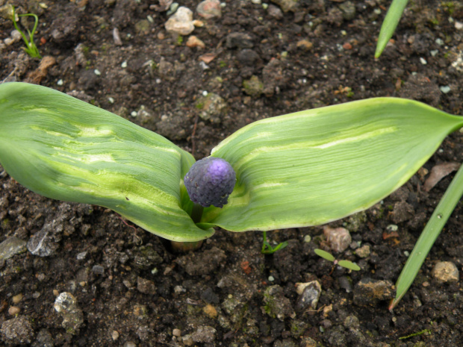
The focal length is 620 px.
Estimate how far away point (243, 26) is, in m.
0.36
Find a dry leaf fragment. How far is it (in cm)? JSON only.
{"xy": [439, 174], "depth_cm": 32.1}
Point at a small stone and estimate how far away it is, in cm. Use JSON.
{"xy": [69, 312], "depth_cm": 27.5}
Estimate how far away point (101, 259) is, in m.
0.29
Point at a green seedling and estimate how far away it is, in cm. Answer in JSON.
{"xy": [27, 42], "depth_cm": 33.8}
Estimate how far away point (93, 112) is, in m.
0.25
